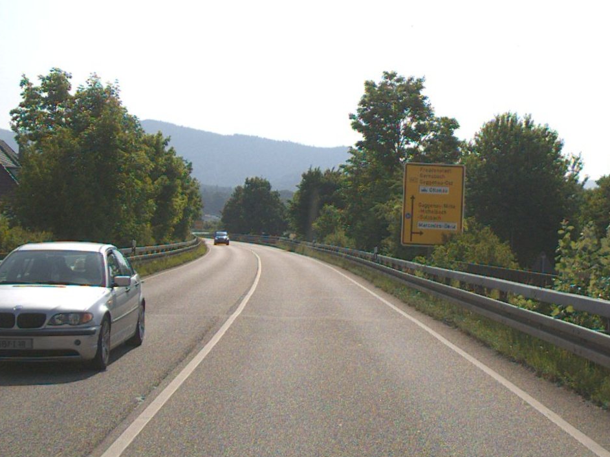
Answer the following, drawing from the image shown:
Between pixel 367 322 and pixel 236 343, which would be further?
pixel 367 322

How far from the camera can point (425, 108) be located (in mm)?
57160

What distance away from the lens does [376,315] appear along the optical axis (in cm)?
2143

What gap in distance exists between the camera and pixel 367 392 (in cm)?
1050

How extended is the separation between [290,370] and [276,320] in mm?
7264

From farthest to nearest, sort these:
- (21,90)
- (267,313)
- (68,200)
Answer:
1. (21,90)
2. (68,200)
3. (267,313)

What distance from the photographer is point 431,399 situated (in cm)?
1014

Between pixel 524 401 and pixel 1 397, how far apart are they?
16.5 ft

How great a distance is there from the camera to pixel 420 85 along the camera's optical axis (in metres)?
58.8

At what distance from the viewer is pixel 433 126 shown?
60.2m

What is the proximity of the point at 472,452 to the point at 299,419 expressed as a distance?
1.89 metres

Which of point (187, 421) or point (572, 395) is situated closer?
point (187, 421)

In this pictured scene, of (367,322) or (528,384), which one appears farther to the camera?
(367,322)

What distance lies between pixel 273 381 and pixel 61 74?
32815mm

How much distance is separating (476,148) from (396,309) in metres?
48.8

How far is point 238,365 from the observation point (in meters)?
12.6

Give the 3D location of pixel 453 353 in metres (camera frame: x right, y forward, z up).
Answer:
(2.04, 14.28, -1.64)

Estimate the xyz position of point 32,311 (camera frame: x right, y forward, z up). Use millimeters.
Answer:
(-3255, 12596, -945)

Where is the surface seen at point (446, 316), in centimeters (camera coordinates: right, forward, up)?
(267, 1963, -159)

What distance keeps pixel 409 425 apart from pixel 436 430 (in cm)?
35

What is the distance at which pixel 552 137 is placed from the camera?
7023 cm

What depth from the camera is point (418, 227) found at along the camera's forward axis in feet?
130

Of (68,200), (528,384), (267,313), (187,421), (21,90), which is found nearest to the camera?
(187,421)
